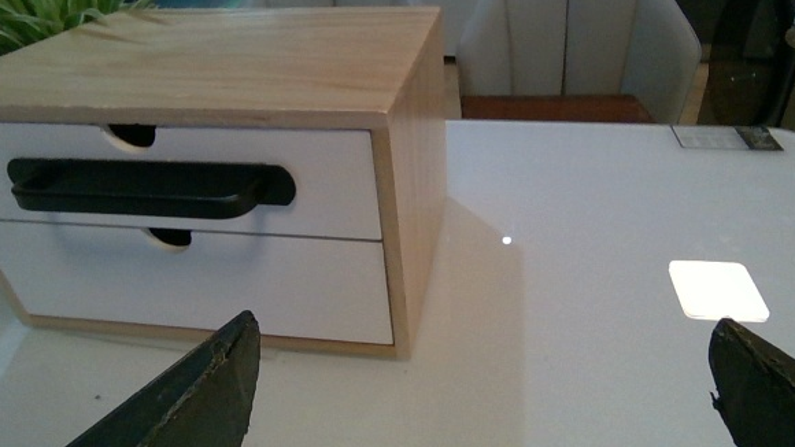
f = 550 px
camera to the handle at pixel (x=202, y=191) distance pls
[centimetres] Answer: about 33.1 cm
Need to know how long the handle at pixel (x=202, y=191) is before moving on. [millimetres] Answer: about 182 mm
